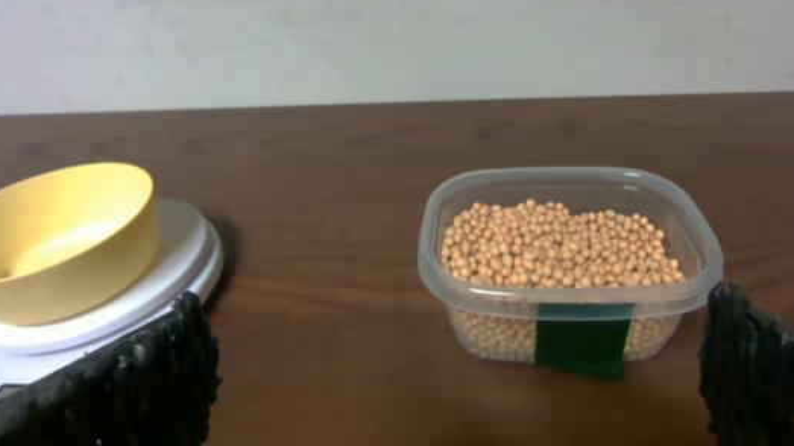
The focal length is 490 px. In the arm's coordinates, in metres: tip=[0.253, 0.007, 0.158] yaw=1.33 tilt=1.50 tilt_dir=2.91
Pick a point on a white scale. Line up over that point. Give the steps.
White scale: at (17, 354)
Spot straight below the gripper: below the image
Gap right in the image ≈ -0.253 m
Gap up in the image ≈ 0.121 m
Image right, in the arm's axes = (cos(yaw), sin(yaw)) = (cos(1.33), sin(1.33)) = (0.238, 0.971)
Image up, in the arm's axes = (-sin(yaw), cos(yaw)) = (-0.971, 0.238)
Move = gap right × image right + gap up × image up = -0.253 × (0.238, 0.971) + 0.121 × (-0.971, 0.238) = (-0.178, -0.217) m
Goal = tip + move = (0.253, 0.007) + (-0.178, -0.217) = (0.075, -0.210) m
Length of the move = √((-0.178)² + (-0.217)²) = 0.281 m
Already lined up (within 0.02 m)? 0.281 ≥ 0.02, so no
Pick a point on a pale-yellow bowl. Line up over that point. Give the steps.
Pale-yellow bowl: at (64, 226)
Spot straight below the gripper: below the image
Gap right in the image ≈ -0.275 m
Gap up in the image ≈ 0.206 m
Image right, in the arm's axes = (cos(yaw), sin(yaw)) = (cos(1.33), sin(1.33)) = (0.238, 0.971)
Image up, in the arm's axes = (-sin(yaw), cos(yaw)) = (-0.971, 0.238)
Move = gap right × image right + gap up × image up = -0.275 × (0.238, 0.971) + 0.206 × (-0.971, 0.238) = (-0.265, -0.218) m
Goal = tip + move = (0.253, 0.007) + (-0.265, -0.218) = (-0.012, -0.211) m
Length of the move = √((-0.265)² + (-0.218)²) = 0.343 m
Already lined up (within 0.02 m)? 0.343 ≥ 0.02, so no
